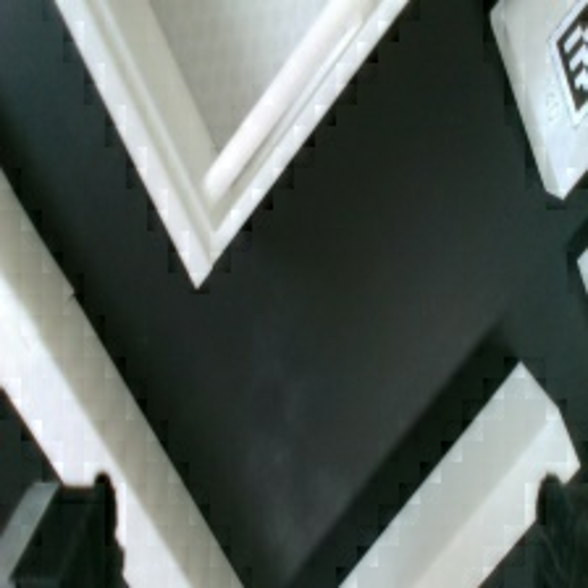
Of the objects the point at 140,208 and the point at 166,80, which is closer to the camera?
the point at 166,80

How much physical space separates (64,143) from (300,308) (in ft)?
0.362

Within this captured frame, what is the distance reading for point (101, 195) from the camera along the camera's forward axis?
0.183 m

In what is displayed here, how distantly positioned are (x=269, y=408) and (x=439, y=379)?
8.4 cm

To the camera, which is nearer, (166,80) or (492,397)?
(166,80)

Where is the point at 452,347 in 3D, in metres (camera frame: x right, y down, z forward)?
(0.075, 0.016, 0.202)

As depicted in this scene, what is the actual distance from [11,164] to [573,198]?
0.824 ft

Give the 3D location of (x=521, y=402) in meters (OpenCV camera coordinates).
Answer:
(0.103, 0.029, 0.192)

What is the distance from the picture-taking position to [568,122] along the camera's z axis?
0.174 metres

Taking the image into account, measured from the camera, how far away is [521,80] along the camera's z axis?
0.172 metres

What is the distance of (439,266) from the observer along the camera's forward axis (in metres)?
0.195

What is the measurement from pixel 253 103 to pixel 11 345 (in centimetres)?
10.9

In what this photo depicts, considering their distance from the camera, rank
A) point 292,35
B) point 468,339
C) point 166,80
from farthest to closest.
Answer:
point 468,339 > point 292,35 > point 166,80

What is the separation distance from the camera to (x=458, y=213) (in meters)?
0.191

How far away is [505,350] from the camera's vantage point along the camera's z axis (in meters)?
0.203

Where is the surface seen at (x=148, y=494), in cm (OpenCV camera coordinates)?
(-6.6, 5.1, 18.2)

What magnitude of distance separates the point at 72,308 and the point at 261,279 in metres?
0.083

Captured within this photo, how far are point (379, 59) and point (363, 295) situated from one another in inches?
2.36

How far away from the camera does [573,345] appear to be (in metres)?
0.204

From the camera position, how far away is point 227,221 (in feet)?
0.425

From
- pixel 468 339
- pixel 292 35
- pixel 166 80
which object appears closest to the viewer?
pixel 166 80

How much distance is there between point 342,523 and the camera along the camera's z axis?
21.5cm

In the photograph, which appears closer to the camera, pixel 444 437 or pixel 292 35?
pixel 292 35
